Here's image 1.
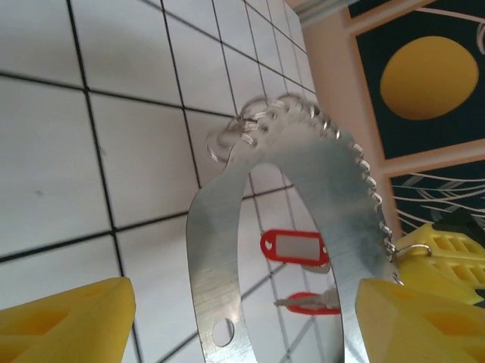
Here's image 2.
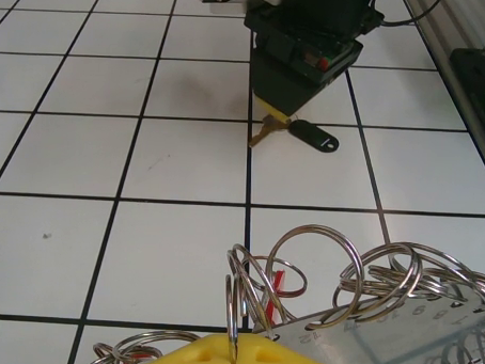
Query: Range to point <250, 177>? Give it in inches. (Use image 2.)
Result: 13.5in.
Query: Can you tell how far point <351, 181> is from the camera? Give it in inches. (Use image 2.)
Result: 13.5in.
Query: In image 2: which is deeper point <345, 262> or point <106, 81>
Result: Point <106, 81>.
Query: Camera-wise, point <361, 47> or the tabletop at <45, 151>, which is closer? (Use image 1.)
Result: The tabletop at <45, 151>.
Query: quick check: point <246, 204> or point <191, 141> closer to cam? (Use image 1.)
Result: Point <191, 141>.
